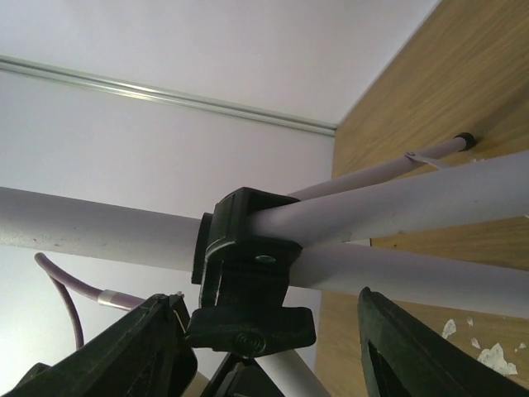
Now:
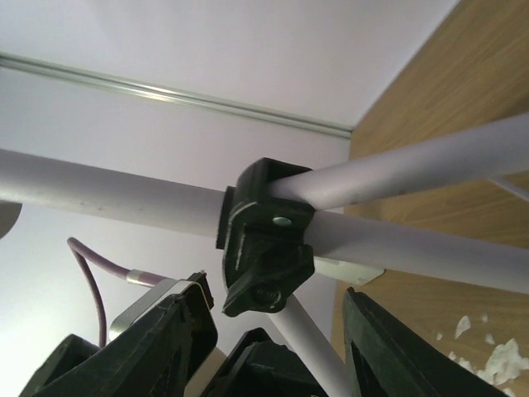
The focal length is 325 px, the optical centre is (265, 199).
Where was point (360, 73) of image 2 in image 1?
[345, 71]
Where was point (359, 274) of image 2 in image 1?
hidden
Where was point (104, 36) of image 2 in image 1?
[81, 35]
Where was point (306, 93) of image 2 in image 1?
[291, 92]
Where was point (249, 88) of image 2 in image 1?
[233, 87]
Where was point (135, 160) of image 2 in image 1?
[117, 161]
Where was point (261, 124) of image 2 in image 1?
[246, 123]
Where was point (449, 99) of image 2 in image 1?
[433, 100]
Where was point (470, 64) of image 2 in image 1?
[454, 66]
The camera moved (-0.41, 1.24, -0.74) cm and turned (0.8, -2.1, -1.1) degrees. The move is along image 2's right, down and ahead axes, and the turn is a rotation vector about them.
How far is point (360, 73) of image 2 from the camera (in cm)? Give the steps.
In image 1: (345, 71)
Lens distortion: small
With the camera's turn undone = (345, 71) rotated by (-0.8, 2.1, 1.1) degrees = (360, 77)
Disparity in y = 77 - 73 = 4 px, too small to triangulate
Depth ≈ 66.1 cm
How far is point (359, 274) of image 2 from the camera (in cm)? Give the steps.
In image 1: hidden, so can't triangulate
Depth ≈ 54.2 cm
